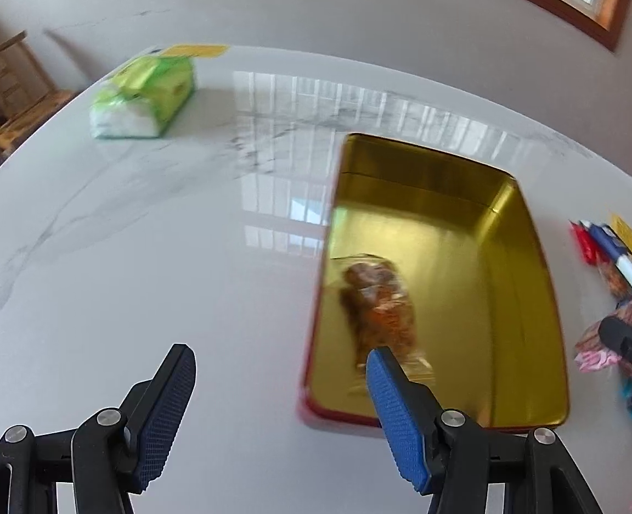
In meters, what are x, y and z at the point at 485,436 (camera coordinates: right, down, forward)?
(0.043, 0.044, 0.067)

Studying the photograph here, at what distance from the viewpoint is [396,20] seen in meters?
0.86

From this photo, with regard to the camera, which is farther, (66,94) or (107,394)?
(66,94)

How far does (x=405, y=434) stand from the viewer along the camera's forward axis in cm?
7.7

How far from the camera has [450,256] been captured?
281 mm

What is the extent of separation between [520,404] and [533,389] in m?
0.01

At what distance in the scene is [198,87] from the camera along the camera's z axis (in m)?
0.42

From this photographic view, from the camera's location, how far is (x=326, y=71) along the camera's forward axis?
482mm

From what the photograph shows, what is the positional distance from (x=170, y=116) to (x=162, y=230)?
0.17 metres

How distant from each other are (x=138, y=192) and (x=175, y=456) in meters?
0.24

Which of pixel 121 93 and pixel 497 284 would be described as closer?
pixel 497 284

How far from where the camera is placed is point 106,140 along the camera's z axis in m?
0.34

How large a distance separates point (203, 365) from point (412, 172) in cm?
24.5

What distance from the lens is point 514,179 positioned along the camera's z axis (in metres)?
0.28

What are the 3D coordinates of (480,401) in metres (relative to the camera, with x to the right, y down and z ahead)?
(0.121, 0.101, 0.206)

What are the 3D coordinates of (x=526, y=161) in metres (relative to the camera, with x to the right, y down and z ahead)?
(0.310, -0.136, 0.407)

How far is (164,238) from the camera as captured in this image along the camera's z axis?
10.22 inches

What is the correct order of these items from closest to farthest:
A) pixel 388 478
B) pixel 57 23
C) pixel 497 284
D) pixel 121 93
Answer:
pixel 388 478, pixel 497 284, pixel 121 93, pixel 57 23

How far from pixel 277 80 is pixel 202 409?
0.44m

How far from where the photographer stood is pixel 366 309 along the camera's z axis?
0.698 feet

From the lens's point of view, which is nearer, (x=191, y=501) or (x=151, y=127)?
(x=191, y=501)

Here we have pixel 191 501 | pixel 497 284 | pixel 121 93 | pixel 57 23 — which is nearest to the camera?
pixel 191 501

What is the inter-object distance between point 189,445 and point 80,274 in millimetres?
166
